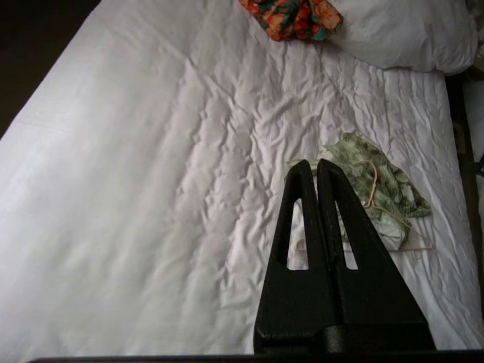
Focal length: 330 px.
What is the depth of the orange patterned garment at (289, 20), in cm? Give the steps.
Actual size ≈ 26.0 cm
Edge pixels: (257, 20), (343, 20)
Size in pixels = 343 - 257 = 86 px
Depth = focal length · actual size / size in pixels = 330 · 26.0 / 86 = 99.8 cm
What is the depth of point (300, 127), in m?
0.857
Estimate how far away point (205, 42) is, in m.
0.827
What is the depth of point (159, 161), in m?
0.634
